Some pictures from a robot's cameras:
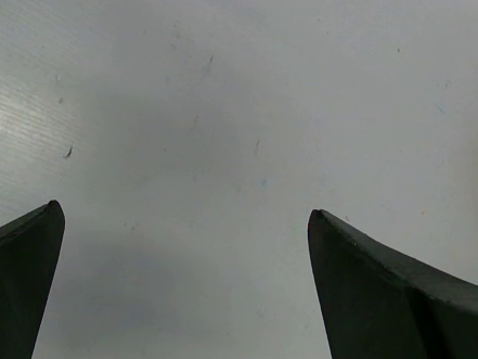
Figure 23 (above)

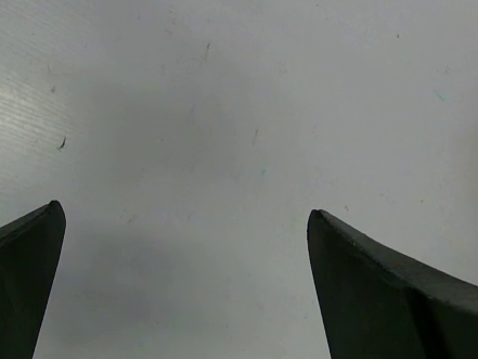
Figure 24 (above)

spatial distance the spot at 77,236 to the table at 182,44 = 175 millimetres
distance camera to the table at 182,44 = 347 millimetres
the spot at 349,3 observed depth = 427 millimetres
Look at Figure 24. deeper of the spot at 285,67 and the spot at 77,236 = The spot at 285,67
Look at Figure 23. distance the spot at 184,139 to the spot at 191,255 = 100 millimetres
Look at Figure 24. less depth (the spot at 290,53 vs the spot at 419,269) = The spot at 419,269
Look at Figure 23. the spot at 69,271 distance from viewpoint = 320 millimetres
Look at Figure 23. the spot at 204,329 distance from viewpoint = 372 millimetres
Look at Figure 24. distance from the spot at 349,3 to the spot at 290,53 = 90 millimetres
